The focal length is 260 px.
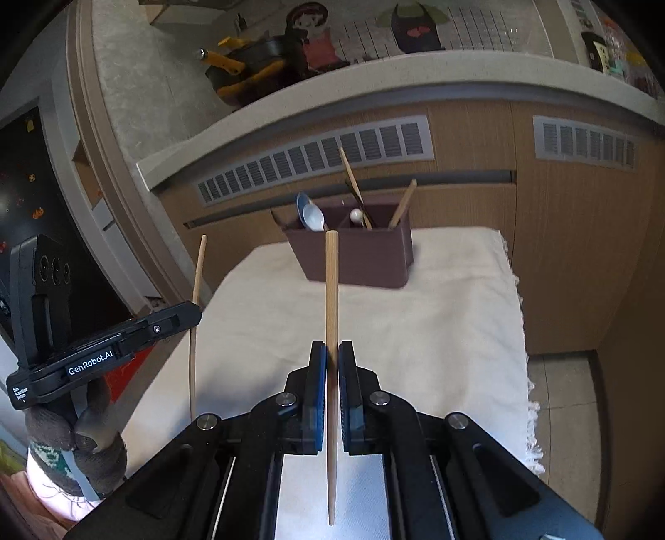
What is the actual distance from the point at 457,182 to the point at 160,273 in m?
0.863

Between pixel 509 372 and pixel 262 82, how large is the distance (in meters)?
0.803

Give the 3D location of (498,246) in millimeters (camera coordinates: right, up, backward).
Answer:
(280, 60, -360)

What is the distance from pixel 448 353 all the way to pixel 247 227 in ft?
1.836

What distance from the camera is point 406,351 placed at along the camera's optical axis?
27.8 cm

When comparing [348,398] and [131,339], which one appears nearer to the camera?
[348,398]

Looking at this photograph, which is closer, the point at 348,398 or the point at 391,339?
the point at 348,398

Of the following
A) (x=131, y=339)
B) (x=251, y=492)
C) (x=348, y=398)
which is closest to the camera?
(x=251, y=492)

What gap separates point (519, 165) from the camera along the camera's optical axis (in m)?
0.319

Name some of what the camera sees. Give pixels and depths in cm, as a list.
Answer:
- holder [358, 260]: 36.0 cm

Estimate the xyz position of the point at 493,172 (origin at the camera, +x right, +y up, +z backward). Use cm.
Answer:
(28.7, 19.3, -35.5)

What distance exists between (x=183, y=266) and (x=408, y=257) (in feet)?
2.447

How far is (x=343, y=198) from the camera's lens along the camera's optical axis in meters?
0.499

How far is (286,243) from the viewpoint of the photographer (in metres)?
0.606

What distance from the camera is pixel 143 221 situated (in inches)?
24.28

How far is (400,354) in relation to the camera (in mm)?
277

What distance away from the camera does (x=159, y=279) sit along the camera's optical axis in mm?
738

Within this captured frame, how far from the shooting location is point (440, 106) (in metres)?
0.315
